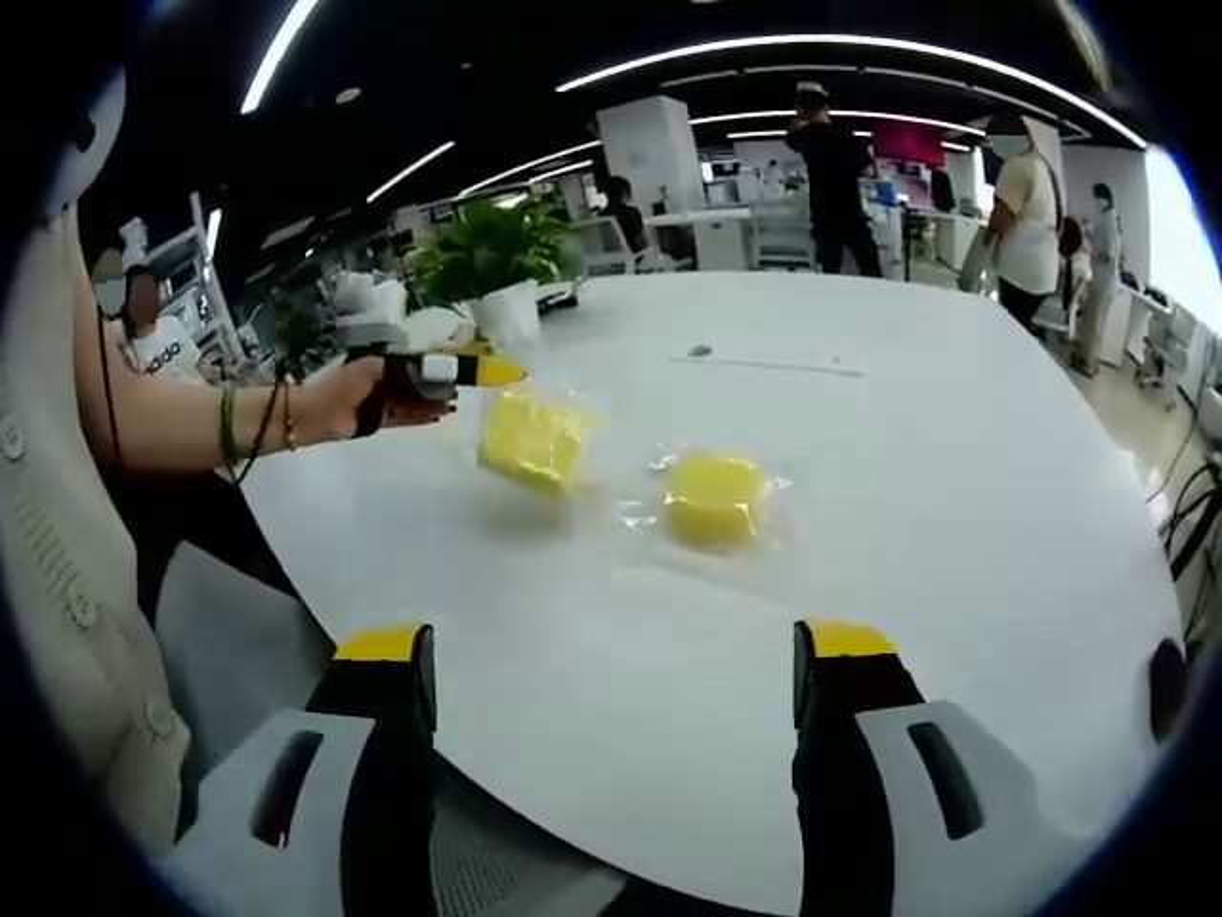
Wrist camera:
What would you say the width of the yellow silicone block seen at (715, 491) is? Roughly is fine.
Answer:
7 cm
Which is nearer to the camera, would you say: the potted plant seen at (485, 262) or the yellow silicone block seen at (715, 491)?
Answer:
the yellow silicone block
